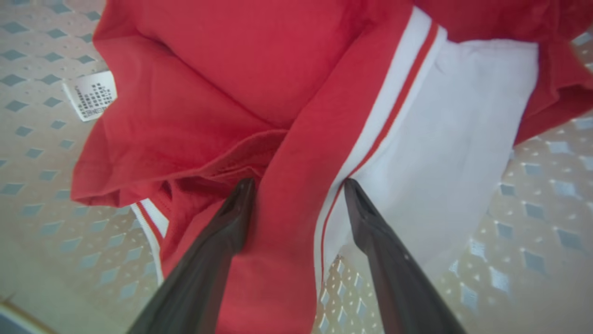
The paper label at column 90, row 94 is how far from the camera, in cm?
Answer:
It's 14.6 centimetres away.
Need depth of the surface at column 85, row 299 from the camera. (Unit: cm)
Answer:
11.2 centimetres or so.
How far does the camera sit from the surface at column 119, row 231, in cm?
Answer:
About 14.1 centimetres from the camera.
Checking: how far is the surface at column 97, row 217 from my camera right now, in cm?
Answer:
Depth: 13.7 centimetres.
